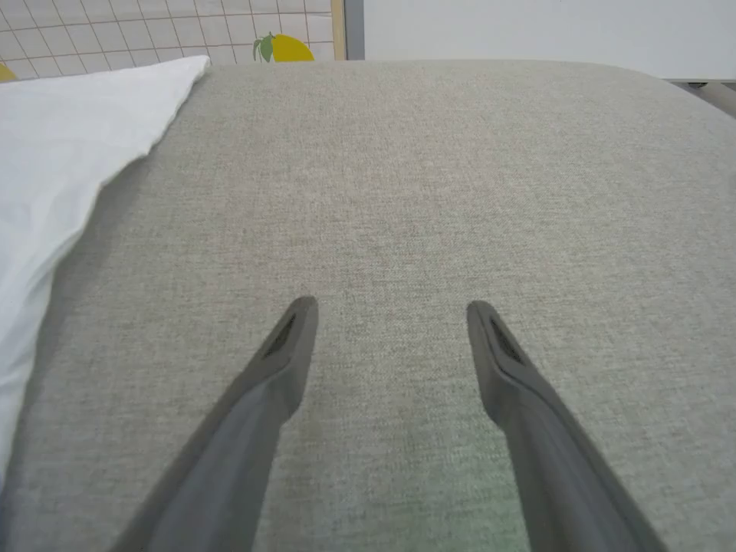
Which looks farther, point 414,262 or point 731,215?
point 731,215

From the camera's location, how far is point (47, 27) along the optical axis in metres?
0.672

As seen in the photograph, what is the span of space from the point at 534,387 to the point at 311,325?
0.179 ft

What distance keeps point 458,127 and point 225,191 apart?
5.23 inches

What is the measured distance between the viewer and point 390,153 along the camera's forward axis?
0.194 metres

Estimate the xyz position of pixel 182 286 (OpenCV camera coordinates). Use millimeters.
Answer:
(-65, 4, 134)

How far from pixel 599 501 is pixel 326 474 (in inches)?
2.54

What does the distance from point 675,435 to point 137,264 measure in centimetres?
18.4

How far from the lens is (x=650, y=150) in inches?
8.34

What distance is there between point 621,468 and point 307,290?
106 mm

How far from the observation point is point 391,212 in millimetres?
161

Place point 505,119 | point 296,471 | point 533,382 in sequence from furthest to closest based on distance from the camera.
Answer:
point 505,119, point 296,471, point 533,382

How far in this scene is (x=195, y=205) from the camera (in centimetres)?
16.3

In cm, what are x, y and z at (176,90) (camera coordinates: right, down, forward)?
(-12.1, -11.8, 24.0)

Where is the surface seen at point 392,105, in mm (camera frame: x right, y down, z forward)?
(15, -106, 235)

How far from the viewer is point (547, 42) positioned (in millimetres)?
904

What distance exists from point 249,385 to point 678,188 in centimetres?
22.4

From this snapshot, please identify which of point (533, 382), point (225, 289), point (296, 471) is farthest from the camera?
point (225, 289)

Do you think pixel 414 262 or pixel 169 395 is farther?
pixel 414 262

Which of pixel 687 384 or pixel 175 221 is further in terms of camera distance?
pixel 175 221

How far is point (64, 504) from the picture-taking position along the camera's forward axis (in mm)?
92

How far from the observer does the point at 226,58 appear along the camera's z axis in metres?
0.727

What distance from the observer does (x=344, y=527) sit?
3.54 inches
